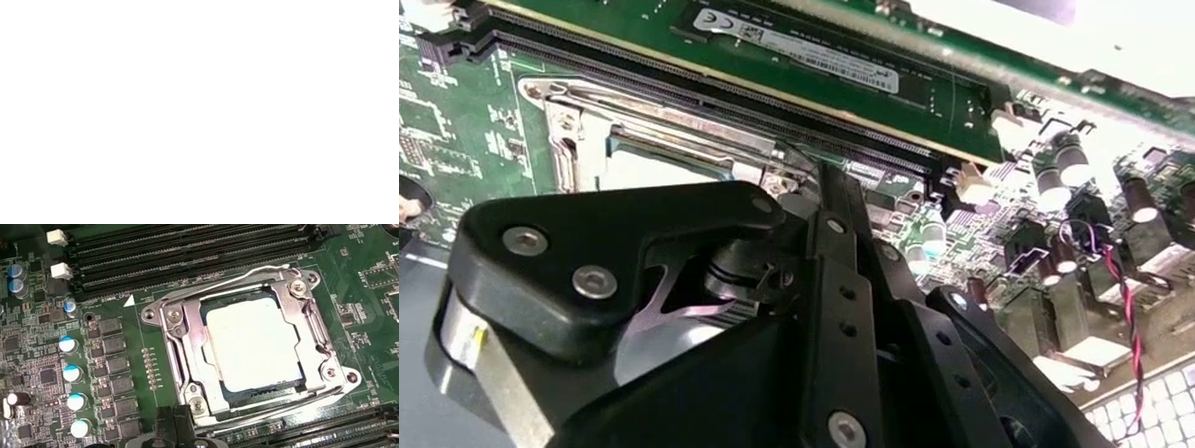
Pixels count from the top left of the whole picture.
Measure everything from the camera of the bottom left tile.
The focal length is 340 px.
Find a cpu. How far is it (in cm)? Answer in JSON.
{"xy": [253, 341], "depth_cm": 17.4}
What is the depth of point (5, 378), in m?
0.177
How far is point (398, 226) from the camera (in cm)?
19.8
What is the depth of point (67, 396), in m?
0.174
